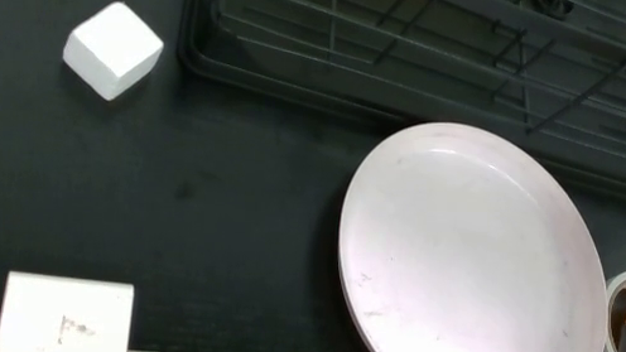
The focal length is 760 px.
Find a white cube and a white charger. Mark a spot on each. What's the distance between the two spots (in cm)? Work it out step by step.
White cube: at (112, 49), depth ≈ 41.3 cm
White charger: at (62, 334), depth ≈ 33.9 cm
Difference across the image ≈ 13.9 cm
Depth difference = 41.3 - 33.9 = 7.4 cm
Distance = √(difference across the image² + depth difference²) = √(13.9² + 7.4²) = 15.7 cm
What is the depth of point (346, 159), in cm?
49.0
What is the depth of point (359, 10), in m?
0.531
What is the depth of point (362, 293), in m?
0.443
